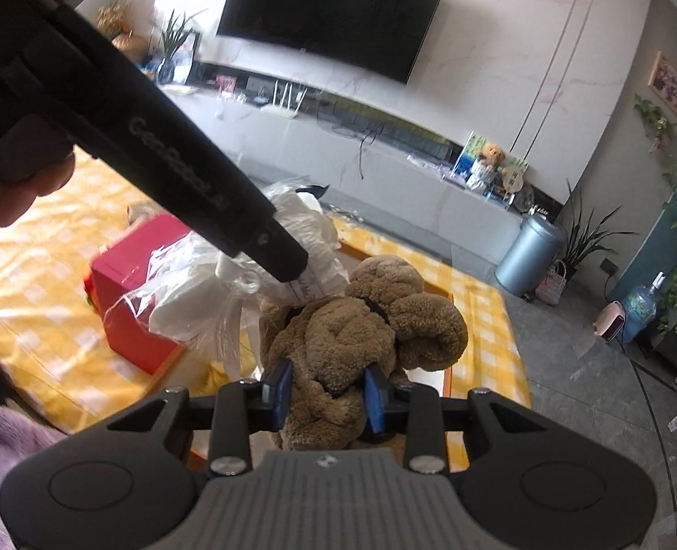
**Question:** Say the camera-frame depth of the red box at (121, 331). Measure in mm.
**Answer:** The depth is 273 mm.

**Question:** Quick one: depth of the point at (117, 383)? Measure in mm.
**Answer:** Roughly 274 mm.

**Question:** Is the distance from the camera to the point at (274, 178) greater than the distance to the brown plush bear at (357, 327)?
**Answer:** Yep.

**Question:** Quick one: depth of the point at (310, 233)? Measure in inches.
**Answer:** I'd estimate 6.6 in.

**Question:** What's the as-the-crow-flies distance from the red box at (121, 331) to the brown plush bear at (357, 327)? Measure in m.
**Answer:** Around 0.259 m, point to point.

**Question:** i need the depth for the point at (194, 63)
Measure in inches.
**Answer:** 70.1 in.

